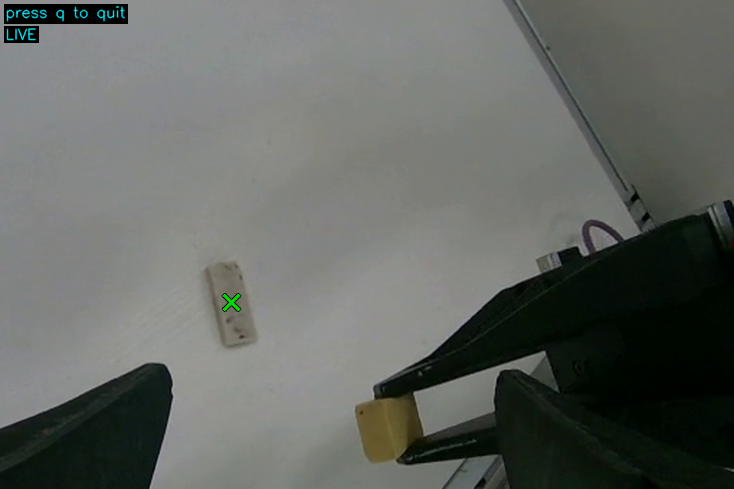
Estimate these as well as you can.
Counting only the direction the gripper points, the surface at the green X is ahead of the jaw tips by 15.1 centimeters.
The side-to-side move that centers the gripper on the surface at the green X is 7.1 centimeters left.
